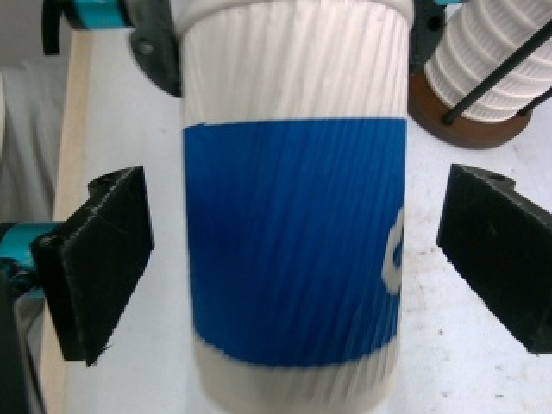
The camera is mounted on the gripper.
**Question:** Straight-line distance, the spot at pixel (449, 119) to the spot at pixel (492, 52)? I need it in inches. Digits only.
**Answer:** 1.9

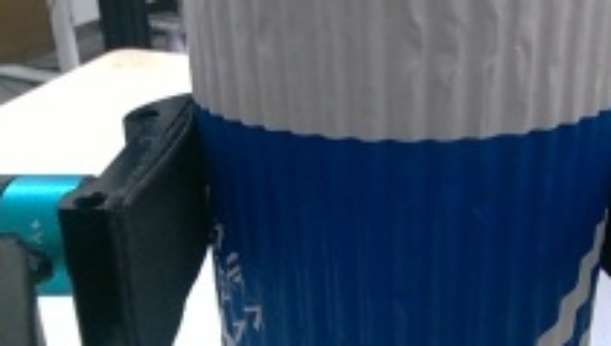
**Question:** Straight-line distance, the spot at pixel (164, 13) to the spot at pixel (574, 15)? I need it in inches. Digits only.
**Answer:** 123.5

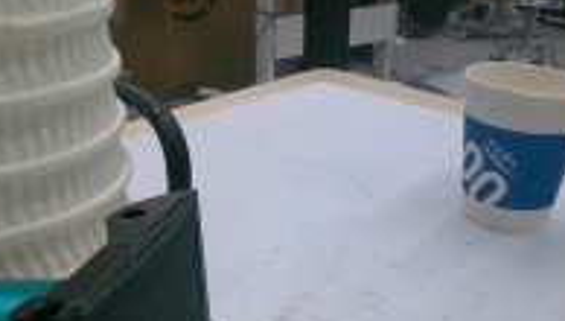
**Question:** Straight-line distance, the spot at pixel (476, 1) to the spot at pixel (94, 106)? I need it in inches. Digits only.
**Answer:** 189.6

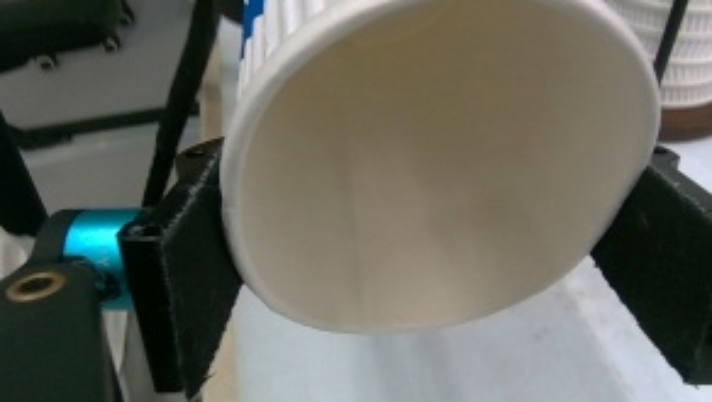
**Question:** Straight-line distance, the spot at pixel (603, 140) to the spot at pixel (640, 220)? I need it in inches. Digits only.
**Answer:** 0.6

